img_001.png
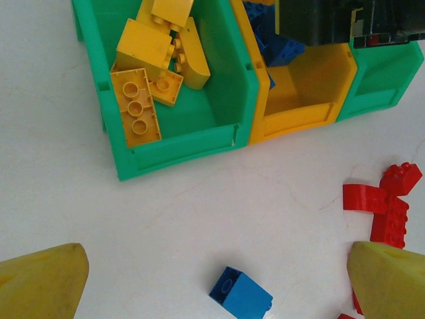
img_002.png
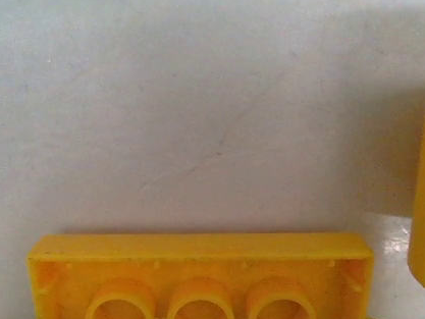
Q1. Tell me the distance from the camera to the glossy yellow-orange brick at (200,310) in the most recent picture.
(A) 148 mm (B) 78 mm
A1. (B) 78 mm

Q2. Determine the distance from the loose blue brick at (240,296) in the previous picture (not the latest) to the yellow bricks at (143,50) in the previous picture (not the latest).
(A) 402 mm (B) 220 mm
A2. (B) 220 mm

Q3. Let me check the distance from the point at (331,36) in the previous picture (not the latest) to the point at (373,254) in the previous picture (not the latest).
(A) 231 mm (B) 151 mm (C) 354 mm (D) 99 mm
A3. (B) 151 mm

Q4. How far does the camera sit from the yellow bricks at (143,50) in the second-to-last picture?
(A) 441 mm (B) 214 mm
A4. (B) 214 mm

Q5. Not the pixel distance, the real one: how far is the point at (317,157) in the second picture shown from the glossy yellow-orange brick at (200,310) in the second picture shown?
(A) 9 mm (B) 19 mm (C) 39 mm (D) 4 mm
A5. (C) 39 mm

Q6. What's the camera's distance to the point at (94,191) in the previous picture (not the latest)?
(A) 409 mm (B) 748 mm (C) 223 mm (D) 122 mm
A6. (C) 223 mm

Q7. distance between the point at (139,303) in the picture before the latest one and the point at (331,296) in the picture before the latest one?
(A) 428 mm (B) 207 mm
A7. (B) 207 mm

